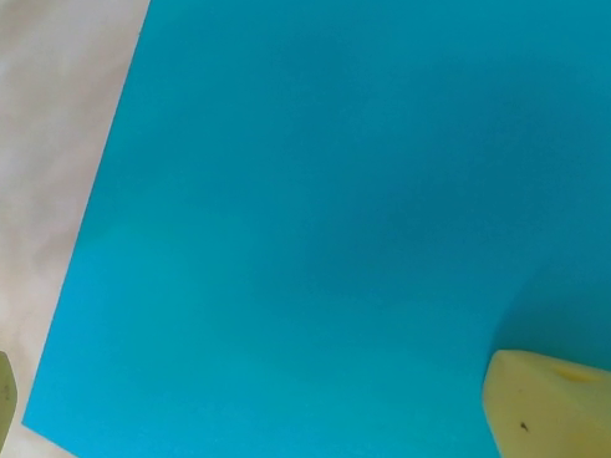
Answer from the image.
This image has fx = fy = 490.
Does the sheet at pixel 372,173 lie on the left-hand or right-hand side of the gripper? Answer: Right
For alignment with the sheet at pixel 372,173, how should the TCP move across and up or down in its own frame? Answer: Right: 2.3 cm; up: 3.5 cm
